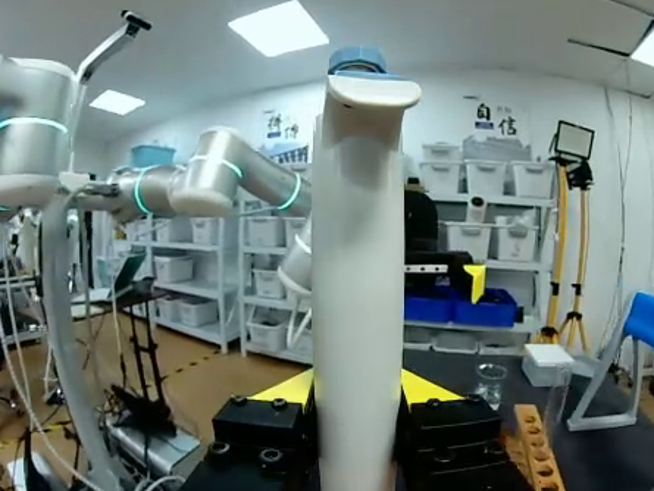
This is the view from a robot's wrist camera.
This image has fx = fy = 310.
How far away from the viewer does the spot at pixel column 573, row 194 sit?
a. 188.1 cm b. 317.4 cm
a.

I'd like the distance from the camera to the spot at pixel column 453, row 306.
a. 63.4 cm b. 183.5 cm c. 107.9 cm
b.

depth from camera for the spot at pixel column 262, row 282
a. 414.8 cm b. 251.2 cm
b.

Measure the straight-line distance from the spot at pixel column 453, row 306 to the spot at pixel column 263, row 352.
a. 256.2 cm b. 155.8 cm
b.

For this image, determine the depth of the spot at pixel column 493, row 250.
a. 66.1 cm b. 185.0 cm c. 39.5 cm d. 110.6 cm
b.

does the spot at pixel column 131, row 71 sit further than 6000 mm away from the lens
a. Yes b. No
b.

